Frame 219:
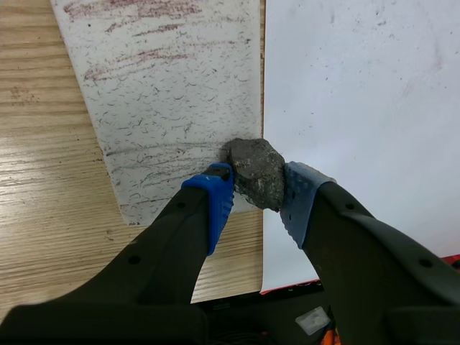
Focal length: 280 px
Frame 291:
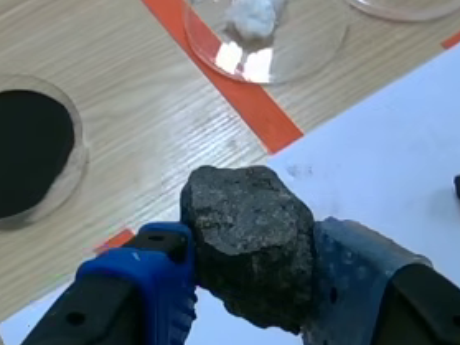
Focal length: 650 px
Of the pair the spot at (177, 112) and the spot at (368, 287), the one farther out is the spot at (177, 112).
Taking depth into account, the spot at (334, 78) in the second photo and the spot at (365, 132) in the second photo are 0.038 metres apart.
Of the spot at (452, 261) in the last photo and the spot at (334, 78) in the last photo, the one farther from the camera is the spot at (334, 78) in the last photo.
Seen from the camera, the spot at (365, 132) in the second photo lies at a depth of 0.337 metres.
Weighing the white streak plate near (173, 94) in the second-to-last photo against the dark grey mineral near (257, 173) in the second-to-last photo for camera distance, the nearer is the white streak plate.
